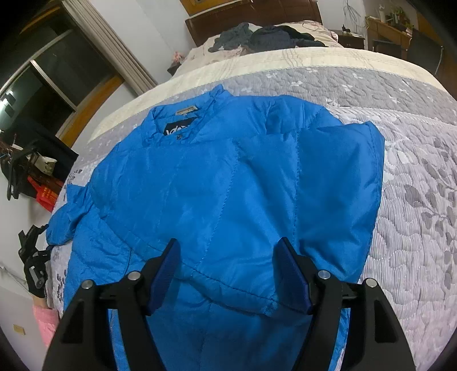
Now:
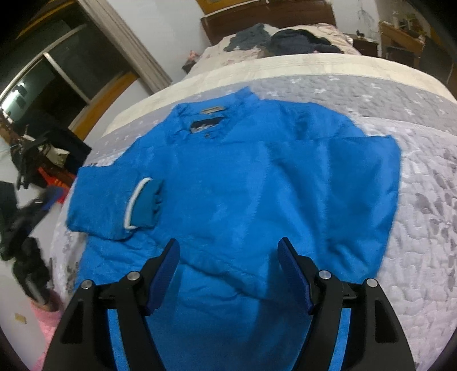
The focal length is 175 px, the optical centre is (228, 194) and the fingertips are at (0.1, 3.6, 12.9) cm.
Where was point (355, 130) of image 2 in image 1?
[332, 120]
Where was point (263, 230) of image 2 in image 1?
[231, 233]
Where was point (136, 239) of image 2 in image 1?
[112, 244]
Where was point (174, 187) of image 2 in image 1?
[145, 190]
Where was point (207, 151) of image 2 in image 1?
[177, 152]
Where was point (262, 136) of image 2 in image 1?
[232, 133]
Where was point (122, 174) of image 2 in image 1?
[101, 180]
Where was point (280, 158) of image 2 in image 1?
[248, 155]
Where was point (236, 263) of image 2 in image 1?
[201, 267]
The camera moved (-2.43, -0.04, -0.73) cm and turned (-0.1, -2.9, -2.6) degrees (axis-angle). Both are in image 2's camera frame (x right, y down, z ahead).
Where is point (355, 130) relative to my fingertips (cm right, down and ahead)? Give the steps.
Match in image 1: (332, 120)
Lens distortion: too large to triangulate
Estimated depth ≈ 13.8 cm
Right of the camera ≈ 13.3 cm
Down from the camera ≈ -6.6 cm
Offset = (right, down, depth) - fingertips = (13.3, -6.6, 13.8) - (0.1, 3.6, 12.9) = (13.2, -10.2, 0.9) cm
If I closed now, would that point be between the fingertips? no
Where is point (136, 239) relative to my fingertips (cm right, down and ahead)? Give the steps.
Match in image 1: (112, 244)
Lens distortion: too large to triangulate
Estimated depth ≈ 21.5 cm
Right of the camera ≈ -13.0 cm
Down from the camera ≈ 6.3 cm
Offset = (right, down, depth) - fingertips = (-13.0, 6.3, 21.5) - (0.1, 3.6, 12.9) = (-13.1, 2.7, 8.6) cm
If I closed now, would that point be between the fingertips? no
